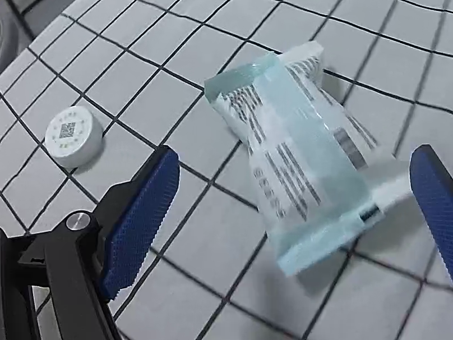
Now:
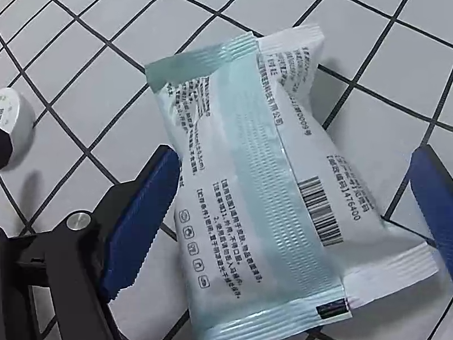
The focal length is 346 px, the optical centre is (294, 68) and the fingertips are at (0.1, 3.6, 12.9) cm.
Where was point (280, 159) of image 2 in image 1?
[318, 121]
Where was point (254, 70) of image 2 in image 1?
[287, 72]
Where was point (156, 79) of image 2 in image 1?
[212, 90]
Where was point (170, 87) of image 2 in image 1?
[224, 94]
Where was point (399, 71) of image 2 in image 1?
[386, 70]
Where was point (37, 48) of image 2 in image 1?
[93, 75]
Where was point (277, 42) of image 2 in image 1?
[292, 56]
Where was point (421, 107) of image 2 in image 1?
[405, 93]
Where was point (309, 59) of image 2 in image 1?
[322, 64]
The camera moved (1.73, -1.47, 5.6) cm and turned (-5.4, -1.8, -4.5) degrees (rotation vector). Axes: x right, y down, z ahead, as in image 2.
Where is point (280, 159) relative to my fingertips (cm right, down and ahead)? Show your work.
In image 1: (318, 121)
Lens distortion: small
Corrected for the turn = (318, 121) rotated by (5.4, 1.8, 4.5) degrees = (326, 90)
Shift in y = 90 - 159 = -69 px
Pixels from centre = 90 - 68 = 22 px
Depth = (focal length × move down - pixels from centre × move ahead) / shift = (346 × (-1.47) - 22 × 5.6) / (-69) = (-508.62 - 123.2) / (-69) = -631.82 / (-69) = 9.2 cm
Right of the camera = (x - centre x) × depth / focal length = (280 - 294) × 9.2 / 346 = -0.4 cm
Down from the camera = (y - centre y) × depth / focal length = (159 - 68) × 9.2 / 346 = 2.4 cm
Offset = (right, down, depth) - fingertips = (-0.4, 2.4, 9.2) - (0.1, 3.6, 12.9) = (-0.5, -1.2, -3.7) cm
Between the fingers? no
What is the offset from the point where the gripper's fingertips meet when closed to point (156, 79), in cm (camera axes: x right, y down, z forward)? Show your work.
In image 1: (212, 90)
Lens distortion: too large to triangulate
Estimated depth ≈ 12.3 cm
Right of the camera ≈ -5.2 cm
Down from the camera ≈ 0.4 cm
Offset = (right, down, depth) - fingertips = (-5.2, 0.4, 12.3) - (0.1, 3.6, 12.9) = (-5.3, -3.2, -0.6) cm
Between the fingers? no
